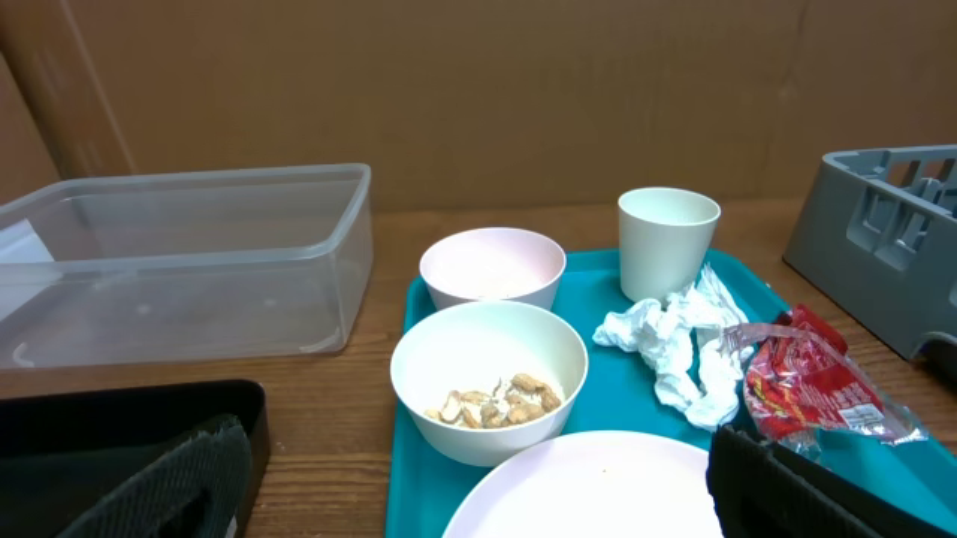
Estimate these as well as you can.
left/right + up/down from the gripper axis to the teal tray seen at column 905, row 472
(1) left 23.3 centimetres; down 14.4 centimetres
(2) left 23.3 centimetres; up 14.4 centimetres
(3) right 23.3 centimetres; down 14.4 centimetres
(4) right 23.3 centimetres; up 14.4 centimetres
(3)
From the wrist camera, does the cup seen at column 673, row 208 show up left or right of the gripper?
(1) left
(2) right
(2)
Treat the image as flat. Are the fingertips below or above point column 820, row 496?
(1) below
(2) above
(2)
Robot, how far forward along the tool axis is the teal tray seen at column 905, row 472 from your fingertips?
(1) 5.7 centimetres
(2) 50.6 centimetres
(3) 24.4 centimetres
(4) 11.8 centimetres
(4)
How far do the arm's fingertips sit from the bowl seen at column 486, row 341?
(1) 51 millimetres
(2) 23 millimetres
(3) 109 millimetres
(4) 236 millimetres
(4)
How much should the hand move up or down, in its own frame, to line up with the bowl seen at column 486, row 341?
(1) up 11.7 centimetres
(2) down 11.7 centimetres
(2)
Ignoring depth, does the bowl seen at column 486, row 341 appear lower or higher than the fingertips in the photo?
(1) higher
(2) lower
(1)
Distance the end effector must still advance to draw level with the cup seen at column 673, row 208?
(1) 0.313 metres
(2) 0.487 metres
(1)
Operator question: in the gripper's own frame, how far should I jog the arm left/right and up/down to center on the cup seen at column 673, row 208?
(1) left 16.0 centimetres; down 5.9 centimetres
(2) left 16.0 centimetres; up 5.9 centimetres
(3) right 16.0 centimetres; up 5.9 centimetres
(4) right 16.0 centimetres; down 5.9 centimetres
(4)
